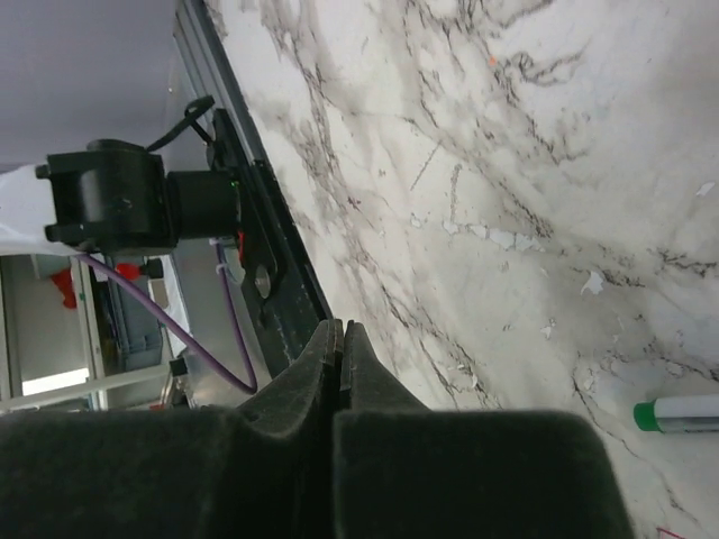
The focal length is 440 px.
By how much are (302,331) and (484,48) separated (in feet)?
0.781

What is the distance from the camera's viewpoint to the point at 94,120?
1.991 ft

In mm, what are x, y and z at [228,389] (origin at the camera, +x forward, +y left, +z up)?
(551, 168, -146)

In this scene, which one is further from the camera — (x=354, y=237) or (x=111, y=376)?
(x=111, y=376)

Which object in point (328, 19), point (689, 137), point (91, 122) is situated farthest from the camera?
point (91, 122)

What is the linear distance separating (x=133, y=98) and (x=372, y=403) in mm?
667

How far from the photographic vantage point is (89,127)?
0.612 meters

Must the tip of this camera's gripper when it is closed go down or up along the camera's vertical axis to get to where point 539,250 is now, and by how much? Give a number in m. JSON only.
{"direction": "up", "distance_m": 0.028}

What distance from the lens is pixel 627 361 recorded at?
0.146m

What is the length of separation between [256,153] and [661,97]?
326 mm

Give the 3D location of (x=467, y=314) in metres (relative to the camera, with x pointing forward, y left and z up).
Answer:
(0.204, -0.049, -0.020)

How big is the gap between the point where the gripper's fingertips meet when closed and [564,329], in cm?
8.3

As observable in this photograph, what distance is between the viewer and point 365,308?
0.900 feet

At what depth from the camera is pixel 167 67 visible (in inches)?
22.98

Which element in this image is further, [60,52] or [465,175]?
[60,52]

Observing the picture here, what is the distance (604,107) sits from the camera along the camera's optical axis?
0.141 metres

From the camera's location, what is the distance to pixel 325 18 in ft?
0.879

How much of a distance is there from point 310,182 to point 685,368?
24.3cm

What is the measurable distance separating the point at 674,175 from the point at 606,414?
0.084m

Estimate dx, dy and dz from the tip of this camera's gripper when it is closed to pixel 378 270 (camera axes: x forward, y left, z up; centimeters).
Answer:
(10.9, -1.5, 2.1)

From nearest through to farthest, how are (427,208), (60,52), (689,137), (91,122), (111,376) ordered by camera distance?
(689,137), (427,208), (60,52), (91,122), (111,376)

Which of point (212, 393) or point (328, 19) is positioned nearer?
point (328, 19)

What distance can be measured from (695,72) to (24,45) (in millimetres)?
640

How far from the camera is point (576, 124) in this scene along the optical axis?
0.149m

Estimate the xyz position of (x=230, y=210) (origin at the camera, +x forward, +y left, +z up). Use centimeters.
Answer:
(40.0, 12.0, 5.6)

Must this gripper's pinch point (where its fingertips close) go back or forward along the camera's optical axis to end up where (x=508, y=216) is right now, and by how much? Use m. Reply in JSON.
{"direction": "forward", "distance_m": 0.029}

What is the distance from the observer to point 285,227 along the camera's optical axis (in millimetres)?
359
